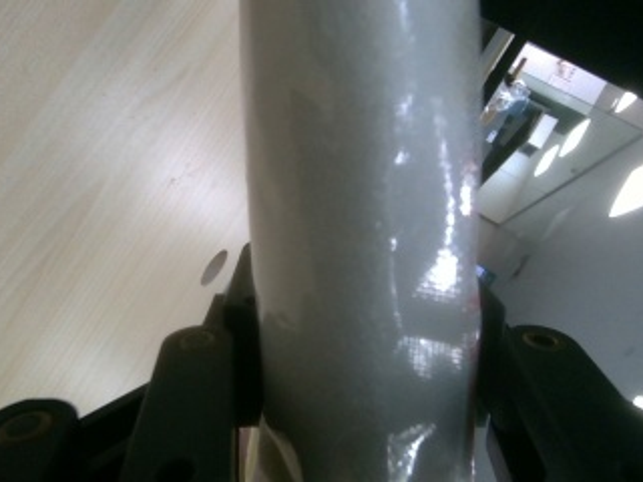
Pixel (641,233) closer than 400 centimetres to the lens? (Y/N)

Y

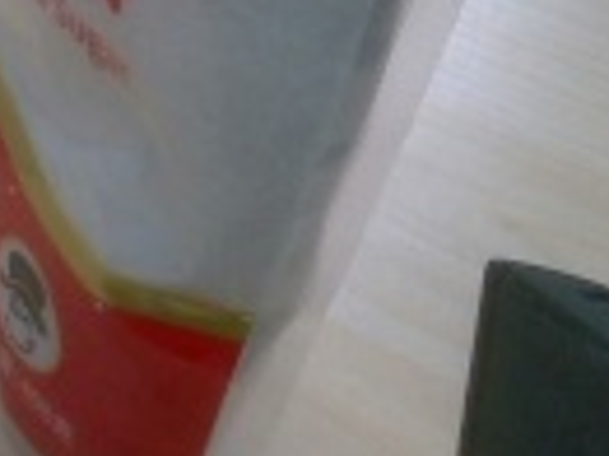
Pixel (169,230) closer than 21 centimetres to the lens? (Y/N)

Y

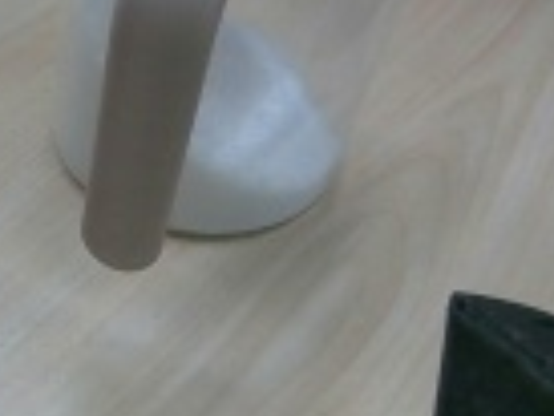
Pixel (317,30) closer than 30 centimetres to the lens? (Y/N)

Y

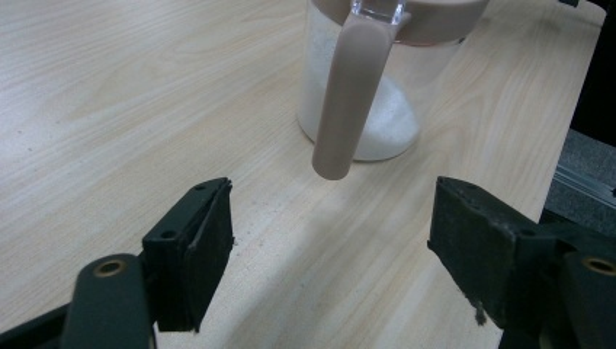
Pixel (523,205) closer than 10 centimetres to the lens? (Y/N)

N

